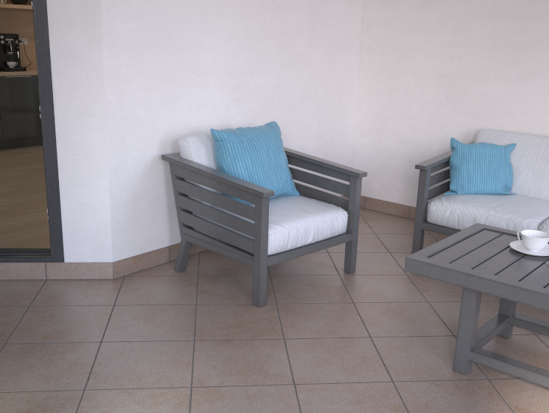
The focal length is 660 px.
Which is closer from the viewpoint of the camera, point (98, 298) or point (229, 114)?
point (98, 298)

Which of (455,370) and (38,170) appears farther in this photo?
(38,170)

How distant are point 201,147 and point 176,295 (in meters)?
0.81

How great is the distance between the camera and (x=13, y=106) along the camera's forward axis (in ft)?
24.7

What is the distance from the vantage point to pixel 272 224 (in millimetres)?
3327

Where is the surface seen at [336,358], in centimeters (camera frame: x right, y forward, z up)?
(27, 280, -65)

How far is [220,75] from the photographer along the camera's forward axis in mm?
3941

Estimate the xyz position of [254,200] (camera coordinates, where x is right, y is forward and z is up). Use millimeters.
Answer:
(-96, 3195, 26)

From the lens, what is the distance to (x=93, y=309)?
323 centimetres

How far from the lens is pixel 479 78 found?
14.6ft

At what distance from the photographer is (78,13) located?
3.25 meters

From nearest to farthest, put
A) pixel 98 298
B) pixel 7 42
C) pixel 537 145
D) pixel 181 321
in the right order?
pixel 181 321
pixel 98 298
pixel 537 145
pixel 7 42

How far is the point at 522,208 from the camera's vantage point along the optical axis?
12.3 feet

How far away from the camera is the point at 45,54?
3284mm

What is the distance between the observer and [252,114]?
4.22m

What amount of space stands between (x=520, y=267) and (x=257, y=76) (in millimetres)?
2196

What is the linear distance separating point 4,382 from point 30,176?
4.11 m

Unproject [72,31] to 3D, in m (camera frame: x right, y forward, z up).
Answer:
(-0.97, 3.27, 0.84)

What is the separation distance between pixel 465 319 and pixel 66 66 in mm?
2221

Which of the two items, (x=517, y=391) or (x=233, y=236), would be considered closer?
(x=517, y=391)

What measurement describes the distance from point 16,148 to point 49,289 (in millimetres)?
4710

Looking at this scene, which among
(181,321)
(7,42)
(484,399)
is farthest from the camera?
(7,42)

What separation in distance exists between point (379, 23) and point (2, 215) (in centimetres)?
315
